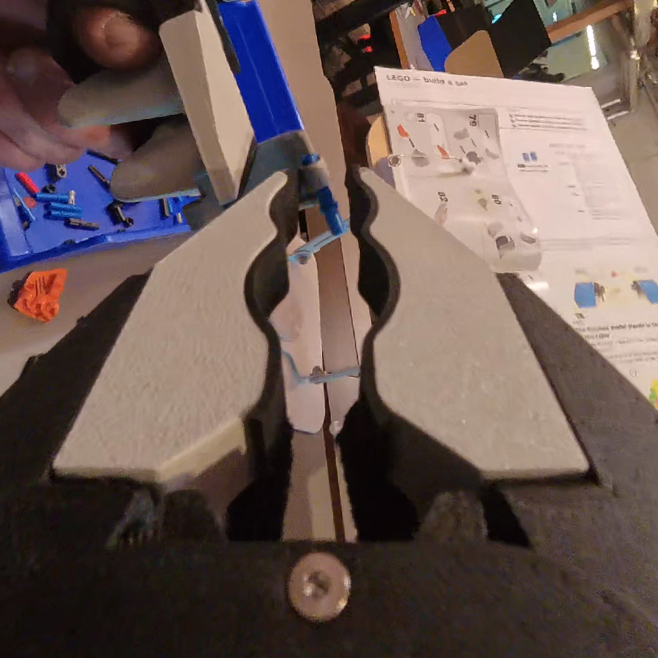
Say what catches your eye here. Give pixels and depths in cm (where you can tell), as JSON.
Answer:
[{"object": "blue bin", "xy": [240, 58]}, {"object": "blue pin", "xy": [325, 200], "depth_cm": 14.3}, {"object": "grey panel", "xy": [274, 149], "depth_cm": 14.8}, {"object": "instruction booklet", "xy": [546, 241], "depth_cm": 50.2}]

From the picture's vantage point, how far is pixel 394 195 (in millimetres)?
114

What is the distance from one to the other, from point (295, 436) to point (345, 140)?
88.88 inches

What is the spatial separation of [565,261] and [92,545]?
0.516m

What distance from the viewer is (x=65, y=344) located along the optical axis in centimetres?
8.2

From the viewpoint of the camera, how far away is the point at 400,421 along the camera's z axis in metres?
0.074

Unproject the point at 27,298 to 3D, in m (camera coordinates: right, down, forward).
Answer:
(-0.179, -0.021, 0.314)

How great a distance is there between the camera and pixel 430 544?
59 millimetres

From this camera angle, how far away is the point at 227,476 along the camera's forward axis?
7.5cm

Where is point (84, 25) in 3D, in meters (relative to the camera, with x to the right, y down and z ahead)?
(-0.079, -0.098, 0.153)

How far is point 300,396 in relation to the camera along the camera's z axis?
57.1 cm

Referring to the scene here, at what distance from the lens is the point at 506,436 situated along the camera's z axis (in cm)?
7.2

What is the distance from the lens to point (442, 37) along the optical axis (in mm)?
2544
